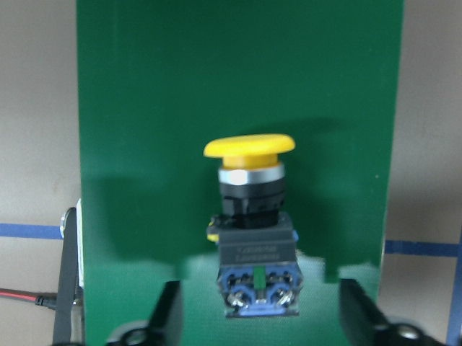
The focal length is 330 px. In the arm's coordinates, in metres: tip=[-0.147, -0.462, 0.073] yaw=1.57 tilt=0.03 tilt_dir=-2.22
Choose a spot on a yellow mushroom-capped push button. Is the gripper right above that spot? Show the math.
Yellow mushroom-capped push button: at (253, 151)
Where the gripper would land: (259, 294)
Gap right in the image ≈ -0.002 m
Gap up in the image ≈ 0.068 m
Image right, in the arm's axes = (cos(yaw), sin(yaw)) = (cos(1.57), sin(1.57)) = (0.001, 1.000)
Image up, in the arm's axes = (-sin(yaw), cos(yaw)) = (-1.000, 0.001)
Move = gap right * image right + gap up * image up = -0.002 * (0.001, 1.000) + 0.068 * (-1.000, 0.001) = (-0.068, -0.002) m
Goal = tip + move = (-0.147, -0.462) + (-0.068, -0.002) = (-0.215, -0.464) m
Distance to move = sqrt((-0.068)^2 + (-0.002)^2) = 0.068 m
Lined up (within 0.02 m)? 0.068 >= 0.02, so no
